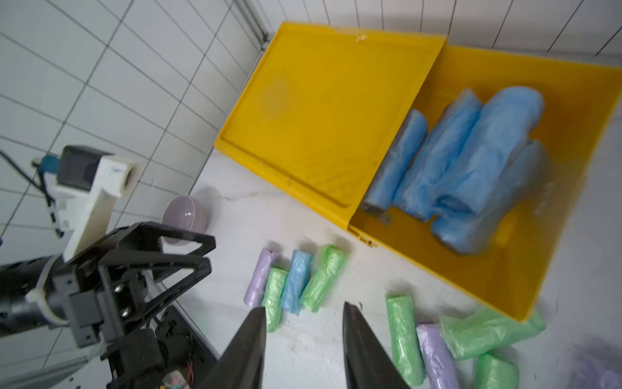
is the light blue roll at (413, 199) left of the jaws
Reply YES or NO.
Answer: NO
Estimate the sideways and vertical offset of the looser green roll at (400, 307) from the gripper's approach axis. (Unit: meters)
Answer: You'd move 0.141 meters right and 0.194 meters down.
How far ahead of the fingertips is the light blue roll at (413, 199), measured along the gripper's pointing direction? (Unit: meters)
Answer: Around 0.115 meters to go.
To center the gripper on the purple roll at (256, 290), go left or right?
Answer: Left, as far as I can tell.
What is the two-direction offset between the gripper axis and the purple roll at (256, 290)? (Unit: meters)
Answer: Go 0.094 meters left and 0.256 meters down.
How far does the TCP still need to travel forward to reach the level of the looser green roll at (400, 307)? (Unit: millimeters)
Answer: Roughly 157 millimeters.
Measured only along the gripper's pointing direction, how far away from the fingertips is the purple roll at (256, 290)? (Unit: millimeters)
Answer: 236 millimeters in the pointing direction.
